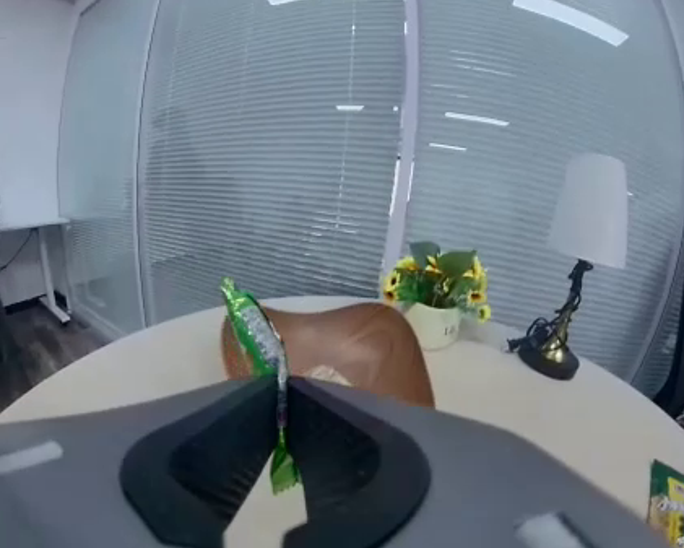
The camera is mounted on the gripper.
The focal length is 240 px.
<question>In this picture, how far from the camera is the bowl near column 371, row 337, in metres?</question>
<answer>0.355 metres.</answer>
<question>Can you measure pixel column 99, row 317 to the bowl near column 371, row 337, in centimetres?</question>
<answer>180.6 centimetres.</answer>
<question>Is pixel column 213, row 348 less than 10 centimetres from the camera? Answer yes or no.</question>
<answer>No.</answer>
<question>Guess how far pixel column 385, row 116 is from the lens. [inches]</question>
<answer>24.4 inches.</answer>
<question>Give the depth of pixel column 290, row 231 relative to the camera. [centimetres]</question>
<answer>75.6 centimetres.</answer>
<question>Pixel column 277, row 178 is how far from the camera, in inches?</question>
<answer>28.2 inches.</answer>
